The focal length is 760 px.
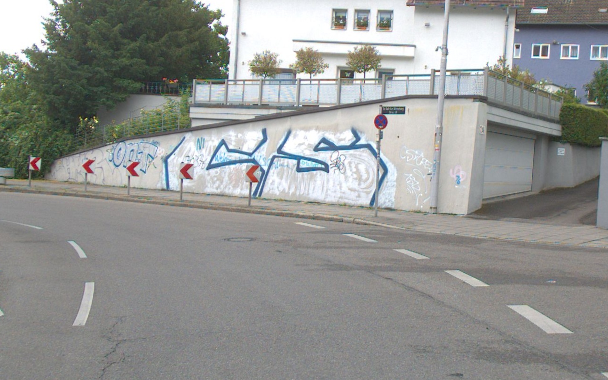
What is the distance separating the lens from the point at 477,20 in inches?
1227

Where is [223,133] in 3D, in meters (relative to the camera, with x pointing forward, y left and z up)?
(29.62, 3.11, 2.08)

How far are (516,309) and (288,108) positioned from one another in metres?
20.3

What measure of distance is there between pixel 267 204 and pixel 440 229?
25.7ft

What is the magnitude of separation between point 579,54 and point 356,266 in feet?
149

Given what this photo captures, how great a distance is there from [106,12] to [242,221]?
70.1ft

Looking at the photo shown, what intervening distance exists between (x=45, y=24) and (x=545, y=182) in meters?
23.9

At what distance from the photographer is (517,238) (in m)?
17.1

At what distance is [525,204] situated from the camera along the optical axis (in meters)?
24.2

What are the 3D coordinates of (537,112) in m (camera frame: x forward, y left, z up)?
(26.96, -8.40, 2.68)

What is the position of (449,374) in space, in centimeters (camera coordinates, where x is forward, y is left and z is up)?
(577, -111, -134)

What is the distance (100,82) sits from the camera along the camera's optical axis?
37.1 m

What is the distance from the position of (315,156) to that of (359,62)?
3.62 meters

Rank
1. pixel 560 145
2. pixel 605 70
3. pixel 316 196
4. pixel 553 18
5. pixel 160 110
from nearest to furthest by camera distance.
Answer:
pixel 316 196 → pixel 560 145 → pixel 160 110 → pixel 605 70 → pixel 553 18

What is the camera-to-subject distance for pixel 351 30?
1355 inches

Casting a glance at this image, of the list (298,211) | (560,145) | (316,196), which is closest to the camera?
(298,211)

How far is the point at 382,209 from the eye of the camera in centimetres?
2409

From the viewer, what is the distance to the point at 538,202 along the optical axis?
25.2 metres

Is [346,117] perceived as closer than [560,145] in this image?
Yes

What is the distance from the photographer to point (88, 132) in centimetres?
4111

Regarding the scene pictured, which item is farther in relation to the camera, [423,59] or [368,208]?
[423,59]

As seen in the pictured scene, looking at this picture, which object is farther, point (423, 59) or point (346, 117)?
point (423, 59)

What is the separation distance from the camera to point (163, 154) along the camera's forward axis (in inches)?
1255
